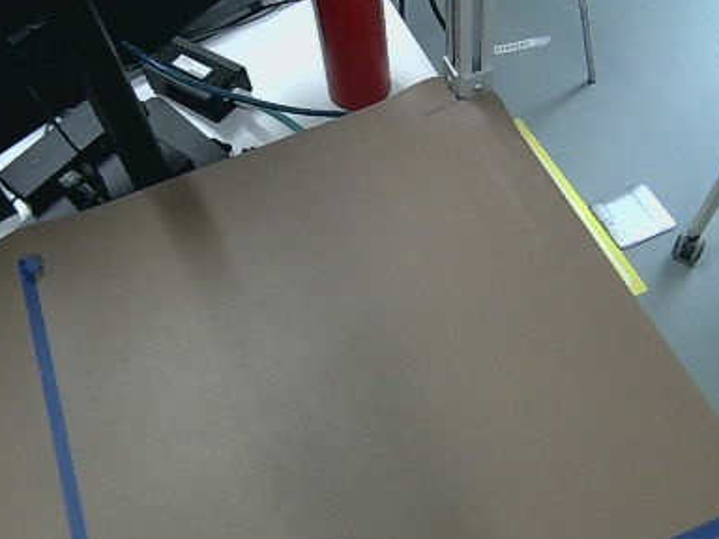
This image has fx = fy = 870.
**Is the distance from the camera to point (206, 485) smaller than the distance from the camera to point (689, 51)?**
Yes

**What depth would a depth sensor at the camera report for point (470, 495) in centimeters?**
54

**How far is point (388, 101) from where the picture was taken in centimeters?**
72

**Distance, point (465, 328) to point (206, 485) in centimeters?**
20

